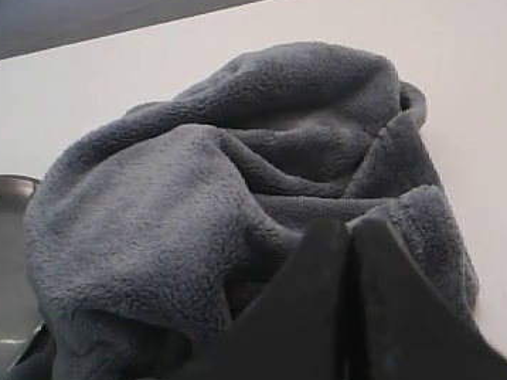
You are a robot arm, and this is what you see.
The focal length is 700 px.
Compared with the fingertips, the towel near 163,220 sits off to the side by 58 mm to the left.
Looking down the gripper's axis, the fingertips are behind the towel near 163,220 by 100 mm.
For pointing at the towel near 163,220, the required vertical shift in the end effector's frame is down.
